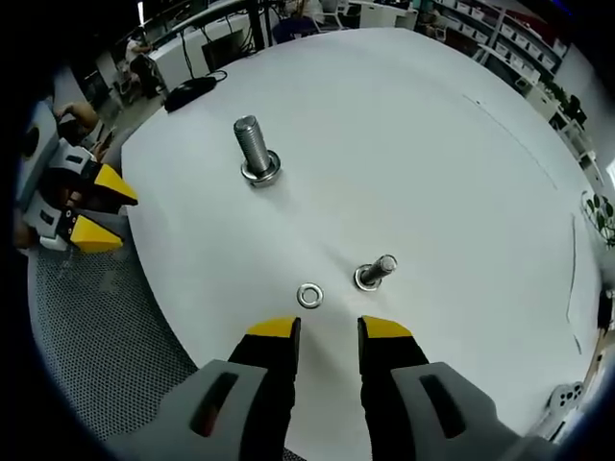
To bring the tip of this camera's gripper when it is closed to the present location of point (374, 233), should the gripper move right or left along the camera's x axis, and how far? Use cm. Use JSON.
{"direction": "right", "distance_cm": 3.4}

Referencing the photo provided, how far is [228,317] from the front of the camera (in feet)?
0.459

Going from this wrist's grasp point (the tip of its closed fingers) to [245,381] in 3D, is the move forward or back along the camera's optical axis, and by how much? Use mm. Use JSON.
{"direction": "back", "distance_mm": 79}

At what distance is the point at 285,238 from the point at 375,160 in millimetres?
117

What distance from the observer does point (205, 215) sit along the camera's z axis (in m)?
0.174

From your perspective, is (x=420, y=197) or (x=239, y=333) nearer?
(x=239, y=333)

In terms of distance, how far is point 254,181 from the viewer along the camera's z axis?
6.71 inches

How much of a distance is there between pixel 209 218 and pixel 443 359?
24.6cm

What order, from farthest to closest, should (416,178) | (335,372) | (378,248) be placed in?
(416,178), (378,248), (335,372)

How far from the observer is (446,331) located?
0.427 feet

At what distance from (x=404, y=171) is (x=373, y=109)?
0.354 feet

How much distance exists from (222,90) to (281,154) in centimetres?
22.6

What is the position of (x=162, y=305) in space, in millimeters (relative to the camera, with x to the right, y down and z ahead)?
(-150, 73, 141)

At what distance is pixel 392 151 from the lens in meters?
0.197

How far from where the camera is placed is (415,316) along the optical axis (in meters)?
0.137

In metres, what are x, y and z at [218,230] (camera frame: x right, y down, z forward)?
(-0.091, 0.000, 0.168)

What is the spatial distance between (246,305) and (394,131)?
0.783 feet

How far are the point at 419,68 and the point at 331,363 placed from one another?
1.740 ft

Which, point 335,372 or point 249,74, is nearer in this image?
point 335,372

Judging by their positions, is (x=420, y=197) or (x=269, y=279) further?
(x=420, y=197)

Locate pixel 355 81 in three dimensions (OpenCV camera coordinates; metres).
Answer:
(0.057, -0.237, 0.257)

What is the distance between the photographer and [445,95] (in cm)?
25.6

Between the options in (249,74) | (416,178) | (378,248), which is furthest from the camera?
(249,74)

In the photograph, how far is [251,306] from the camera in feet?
0.471

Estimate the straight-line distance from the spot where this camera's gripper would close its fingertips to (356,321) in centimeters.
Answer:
2.3

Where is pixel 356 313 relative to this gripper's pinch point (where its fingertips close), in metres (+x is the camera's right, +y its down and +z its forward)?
(0.016, 0.007, 0.013)

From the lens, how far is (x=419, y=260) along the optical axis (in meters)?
0.154
